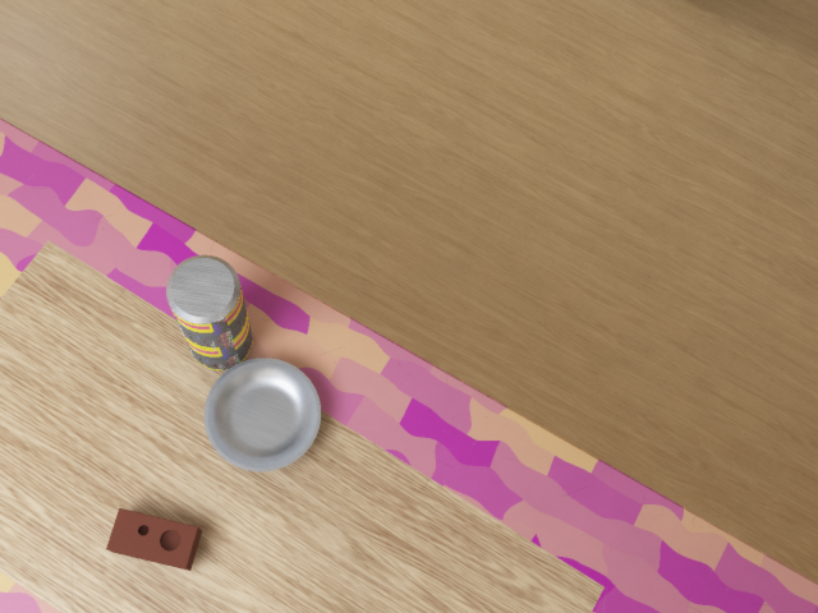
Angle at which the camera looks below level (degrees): 70
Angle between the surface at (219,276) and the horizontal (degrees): 0
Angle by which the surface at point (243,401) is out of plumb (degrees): 89
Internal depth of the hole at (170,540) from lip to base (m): 0.006
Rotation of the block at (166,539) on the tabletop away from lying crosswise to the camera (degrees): 13
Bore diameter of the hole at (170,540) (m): 0.016
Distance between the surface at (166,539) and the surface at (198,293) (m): 0.200
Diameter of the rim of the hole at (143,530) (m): 0.008
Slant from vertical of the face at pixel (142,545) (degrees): 90
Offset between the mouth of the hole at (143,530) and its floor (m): 0.008
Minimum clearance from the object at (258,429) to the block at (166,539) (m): 0.055
